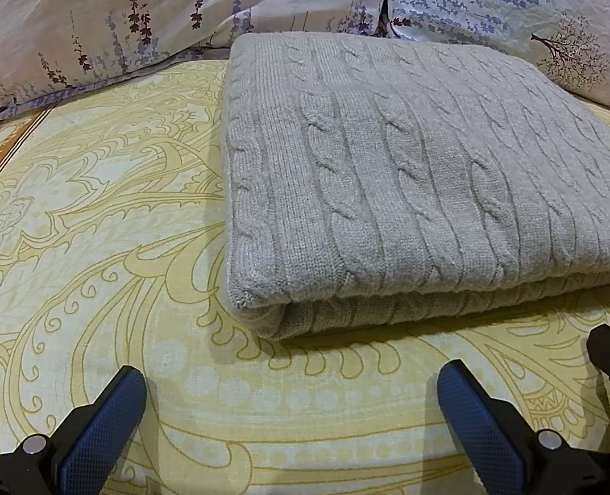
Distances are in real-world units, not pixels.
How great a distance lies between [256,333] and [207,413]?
0.031m

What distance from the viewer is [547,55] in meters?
0.288

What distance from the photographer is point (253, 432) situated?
0.314ft

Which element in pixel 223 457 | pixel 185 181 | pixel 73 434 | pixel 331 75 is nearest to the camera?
pixel 73 434

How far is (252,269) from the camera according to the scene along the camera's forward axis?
9.5 centimetres

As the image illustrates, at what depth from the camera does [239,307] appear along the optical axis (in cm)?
9.6

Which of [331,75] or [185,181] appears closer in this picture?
[331,75]

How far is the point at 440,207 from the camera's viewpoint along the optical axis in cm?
11.2

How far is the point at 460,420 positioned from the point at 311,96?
124mm

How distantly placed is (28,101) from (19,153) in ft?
0.410

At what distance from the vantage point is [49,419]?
8.9 cm

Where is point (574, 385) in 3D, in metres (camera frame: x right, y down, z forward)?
(0.111, 0.053, 0.103)

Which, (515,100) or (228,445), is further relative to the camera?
(515,100)

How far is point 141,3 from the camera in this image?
9.18 inches

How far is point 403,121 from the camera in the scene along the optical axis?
121 millimetres

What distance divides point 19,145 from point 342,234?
31.0 cm

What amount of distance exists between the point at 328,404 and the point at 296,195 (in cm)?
6.6

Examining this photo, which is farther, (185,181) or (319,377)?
(185,181)

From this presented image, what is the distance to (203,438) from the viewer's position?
0.306 ft

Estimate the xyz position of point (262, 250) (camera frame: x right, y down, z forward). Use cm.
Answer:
(-1.2, 0.1, 9.7)

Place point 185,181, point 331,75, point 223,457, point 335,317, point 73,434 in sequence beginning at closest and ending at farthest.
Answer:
1. point 73,434
2. point 223,457
3. point 335,317
4. point 331,75
5. point 185,181

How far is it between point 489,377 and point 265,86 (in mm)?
144

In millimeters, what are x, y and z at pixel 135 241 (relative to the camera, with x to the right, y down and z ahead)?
(-76, -4, 145)
